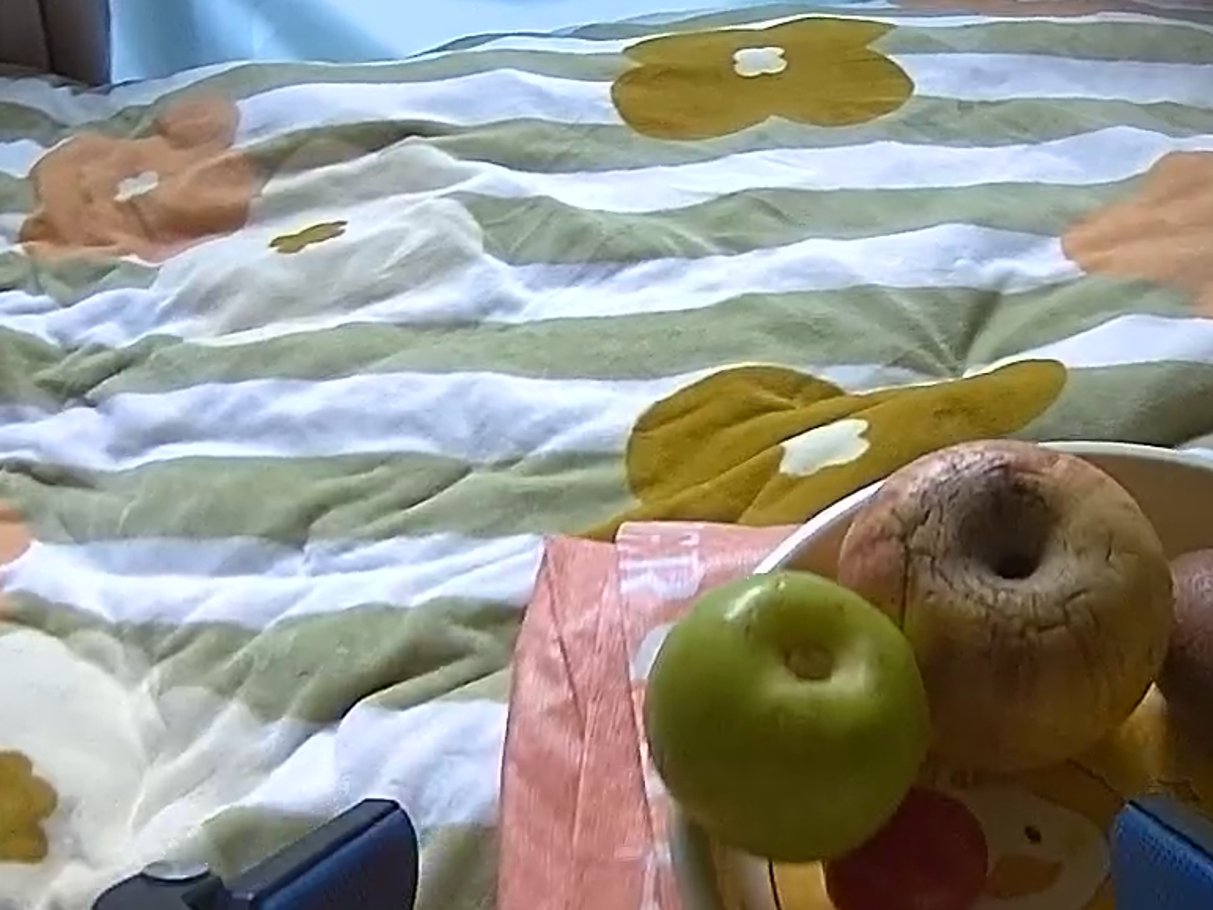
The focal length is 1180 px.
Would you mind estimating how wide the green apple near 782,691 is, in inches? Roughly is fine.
2 in
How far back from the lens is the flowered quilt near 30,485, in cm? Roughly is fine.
68 cm
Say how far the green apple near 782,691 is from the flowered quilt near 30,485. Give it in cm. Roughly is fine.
69 cm
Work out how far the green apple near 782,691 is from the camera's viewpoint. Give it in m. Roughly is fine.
0.20 m
